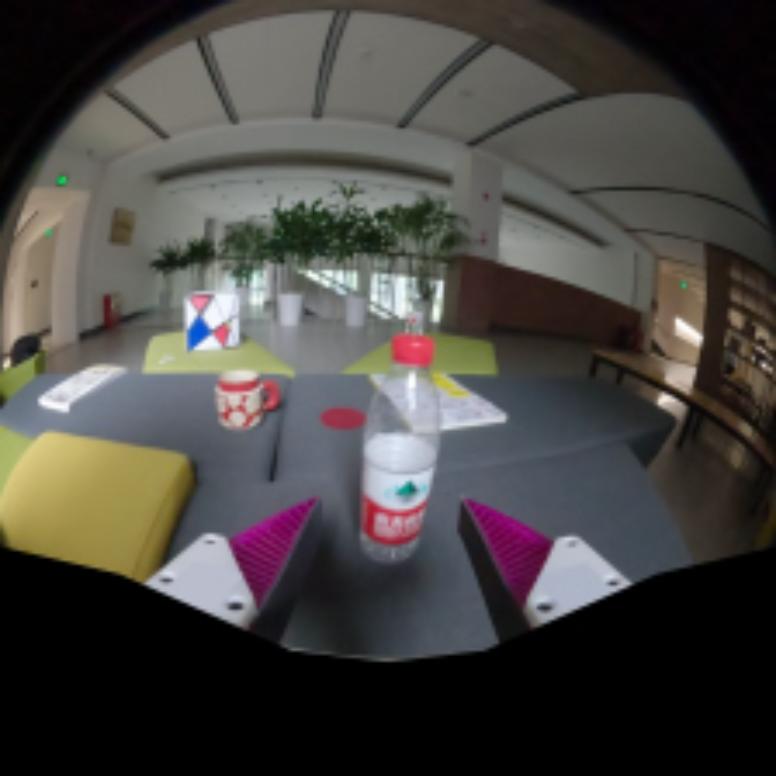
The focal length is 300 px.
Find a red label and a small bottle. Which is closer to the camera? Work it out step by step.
Red label: pixel (382, 524), depth ≈ 26.0 cm
Small bottle: pixel (403, 420), depth ≈ 23.2 cm
Comparison: 23.2 < 26.0
Answer: small bottle
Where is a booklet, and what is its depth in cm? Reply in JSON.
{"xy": [462, 407], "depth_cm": 68.3}
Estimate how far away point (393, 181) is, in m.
5.303
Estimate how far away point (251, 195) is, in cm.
534.3
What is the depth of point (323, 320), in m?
4.511
